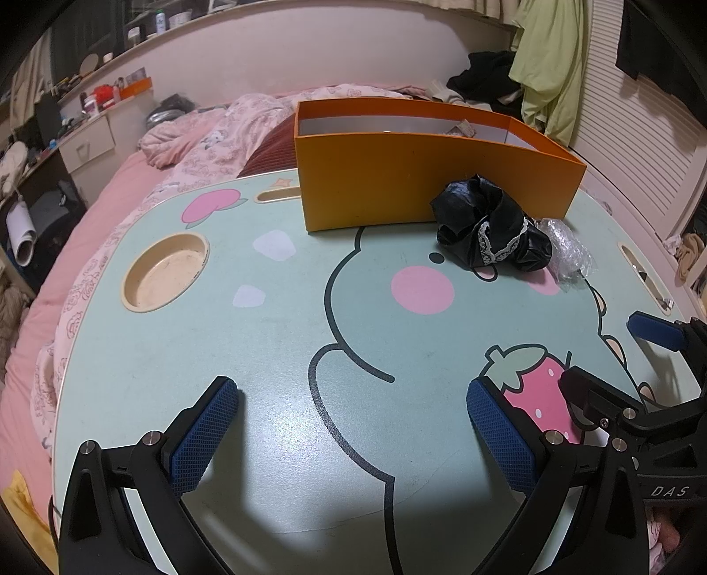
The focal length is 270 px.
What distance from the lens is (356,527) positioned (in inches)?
2.97

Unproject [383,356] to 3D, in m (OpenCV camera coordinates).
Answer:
(0.014, 0.025, 0.121)

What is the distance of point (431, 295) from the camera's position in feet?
0.469

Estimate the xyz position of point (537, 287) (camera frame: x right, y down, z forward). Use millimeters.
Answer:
(120, -8, 148)

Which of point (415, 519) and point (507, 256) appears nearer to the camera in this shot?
point (415, 519)

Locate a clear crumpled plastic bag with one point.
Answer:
(568,251)

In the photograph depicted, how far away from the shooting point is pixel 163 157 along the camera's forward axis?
65.4 centimetres

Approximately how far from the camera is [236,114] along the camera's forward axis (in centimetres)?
55.7

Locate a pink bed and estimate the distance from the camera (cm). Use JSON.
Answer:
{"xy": [199, 132], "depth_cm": 64.9}

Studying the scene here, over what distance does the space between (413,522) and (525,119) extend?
1193 mm

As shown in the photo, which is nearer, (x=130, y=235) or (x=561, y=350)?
(x=561, y=350)

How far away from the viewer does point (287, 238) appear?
172 millimetres

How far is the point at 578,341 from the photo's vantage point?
0.123m

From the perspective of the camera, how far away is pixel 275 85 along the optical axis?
0.961 meters

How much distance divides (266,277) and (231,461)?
0.328 ft

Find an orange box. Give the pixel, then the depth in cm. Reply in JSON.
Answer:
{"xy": [424, 185], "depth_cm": 15.4}

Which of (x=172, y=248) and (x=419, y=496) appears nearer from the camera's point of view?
(x=419, y=496)

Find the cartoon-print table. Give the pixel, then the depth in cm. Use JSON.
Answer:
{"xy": [283, 335], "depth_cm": 12.7}

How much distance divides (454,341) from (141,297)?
0.648 feet

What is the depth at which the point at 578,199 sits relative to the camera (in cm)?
23.9

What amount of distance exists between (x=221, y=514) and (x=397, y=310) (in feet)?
0.412
